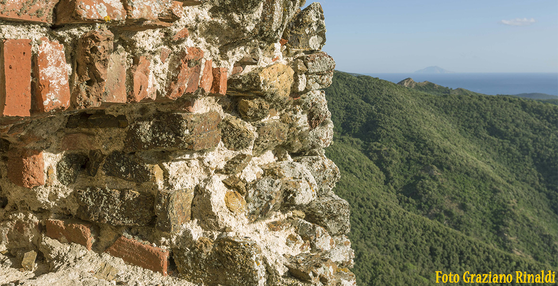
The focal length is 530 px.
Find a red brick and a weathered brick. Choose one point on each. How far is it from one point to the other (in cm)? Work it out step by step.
Red brick: at (51, 77), depth ≈ 94.6 cm
Weathered brick: at (175, 132), depth ≈ 120.4 cm
Gap in the image plane ≈ 19.5 cm
Depth gap = 120.4 − 94.6 = 25.8 cm
Total distance = √(gap in the image plane² + depth gap²) = √(19.5² + 25.8²) = 32.3 cm
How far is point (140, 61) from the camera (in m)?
1.094
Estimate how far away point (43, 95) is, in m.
0.937
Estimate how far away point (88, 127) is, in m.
1.236
